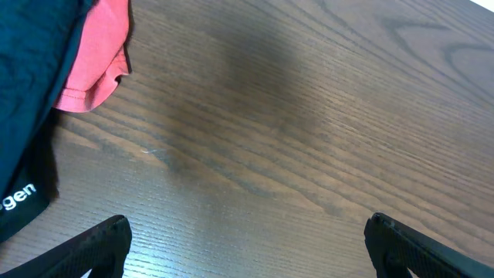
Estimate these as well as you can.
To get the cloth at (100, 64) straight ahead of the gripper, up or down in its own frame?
up

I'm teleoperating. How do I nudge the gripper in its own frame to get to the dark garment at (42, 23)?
14.6 cm to the left, 6.9 cm up, 12.3 cm forward

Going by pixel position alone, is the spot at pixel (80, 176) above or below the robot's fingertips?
above

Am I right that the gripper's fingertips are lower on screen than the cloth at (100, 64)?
yes

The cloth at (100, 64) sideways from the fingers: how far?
12.4 cm to the left

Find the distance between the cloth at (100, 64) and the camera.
roughly 20.8 cm

